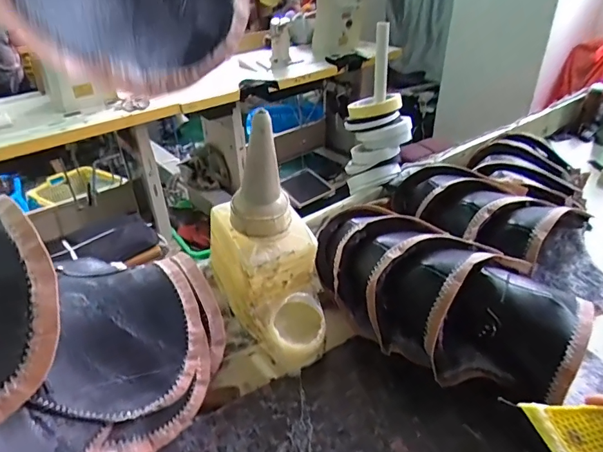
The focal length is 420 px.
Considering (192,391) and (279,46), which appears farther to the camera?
(279,46)

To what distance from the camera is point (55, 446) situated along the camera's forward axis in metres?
0.353

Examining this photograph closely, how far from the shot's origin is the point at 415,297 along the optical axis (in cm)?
49.6

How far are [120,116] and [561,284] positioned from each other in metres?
1.310

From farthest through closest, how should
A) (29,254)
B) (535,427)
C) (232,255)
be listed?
(232,255), (535,427), (29,254)

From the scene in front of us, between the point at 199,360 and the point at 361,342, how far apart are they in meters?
0.210

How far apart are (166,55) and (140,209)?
1.735 meters

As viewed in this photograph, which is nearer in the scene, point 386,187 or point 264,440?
point 264,440

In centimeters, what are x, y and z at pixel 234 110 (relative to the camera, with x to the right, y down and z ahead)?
(-25.7, -44.2, 161.2)

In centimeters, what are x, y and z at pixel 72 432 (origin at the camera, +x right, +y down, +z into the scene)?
(-20.0, 18.1, 36.9)

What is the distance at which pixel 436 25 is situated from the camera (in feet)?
7.494

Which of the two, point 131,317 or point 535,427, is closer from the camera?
point 535,427

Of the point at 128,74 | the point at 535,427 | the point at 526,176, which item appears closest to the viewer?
the point at 128,74

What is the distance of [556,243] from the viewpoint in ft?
2.109

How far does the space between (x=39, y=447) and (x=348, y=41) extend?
185.8cm

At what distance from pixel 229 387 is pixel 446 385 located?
0.840 ft

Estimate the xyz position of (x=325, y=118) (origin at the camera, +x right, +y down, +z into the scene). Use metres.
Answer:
(0.124, -0.568, 2.222)

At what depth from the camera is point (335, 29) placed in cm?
181.1

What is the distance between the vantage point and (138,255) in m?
1.224

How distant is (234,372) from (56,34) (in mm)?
438

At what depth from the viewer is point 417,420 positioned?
0.469 metres

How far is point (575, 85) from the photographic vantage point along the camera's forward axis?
5.593 ft

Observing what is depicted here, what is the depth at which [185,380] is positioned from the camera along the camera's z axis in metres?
0.447
